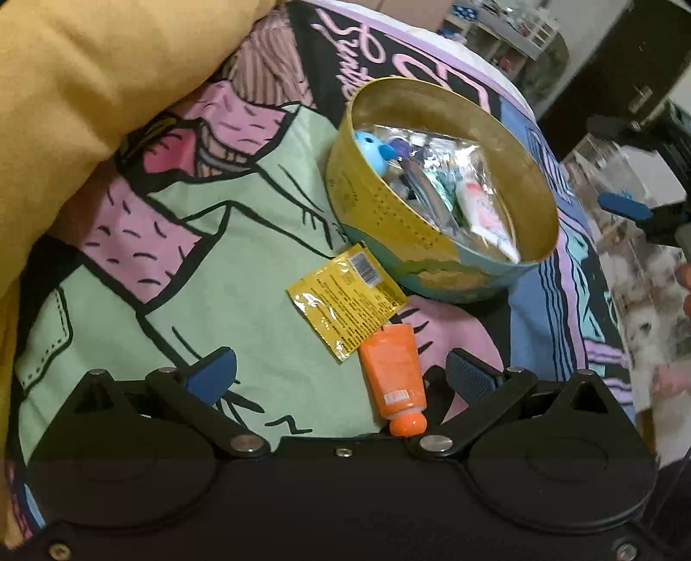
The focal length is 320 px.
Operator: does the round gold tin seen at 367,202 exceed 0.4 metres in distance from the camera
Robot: No.
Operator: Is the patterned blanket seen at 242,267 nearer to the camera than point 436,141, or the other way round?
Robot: The patterned blanket seen at 242,267.
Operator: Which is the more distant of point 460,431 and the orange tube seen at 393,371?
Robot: The orange tube seen at 393,371.
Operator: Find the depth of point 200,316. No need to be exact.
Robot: 0.22 metres.
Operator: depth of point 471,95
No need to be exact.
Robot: 0.56 metres.
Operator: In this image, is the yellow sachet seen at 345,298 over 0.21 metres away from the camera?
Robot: Yes.
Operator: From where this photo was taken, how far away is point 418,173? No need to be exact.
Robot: 0.31 metres.
